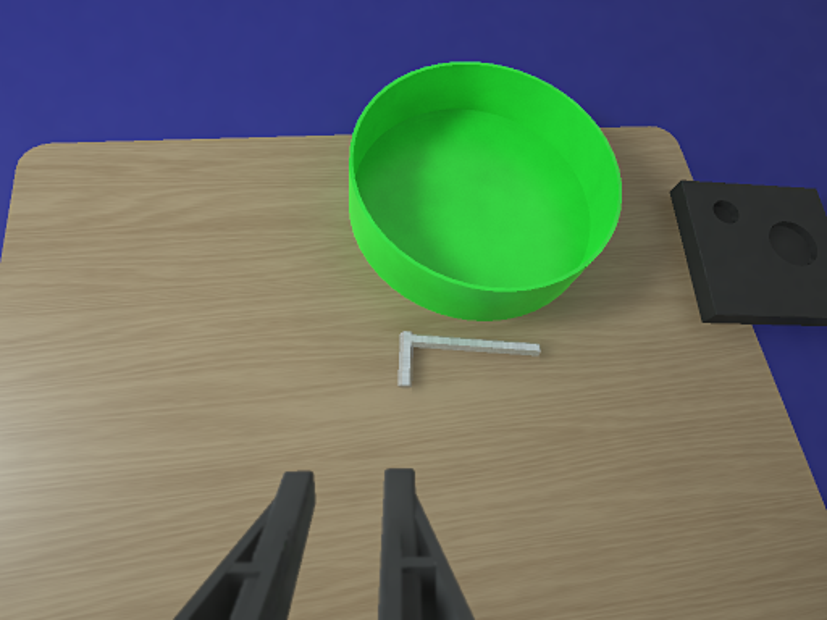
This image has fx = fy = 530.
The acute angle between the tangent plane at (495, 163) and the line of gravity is 90 deg.
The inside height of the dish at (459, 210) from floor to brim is 34 millimetres.
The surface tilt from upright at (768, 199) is 90 deg.
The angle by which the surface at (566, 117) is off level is 90 deg.
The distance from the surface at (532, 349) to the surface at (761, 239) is 157 millimetres.
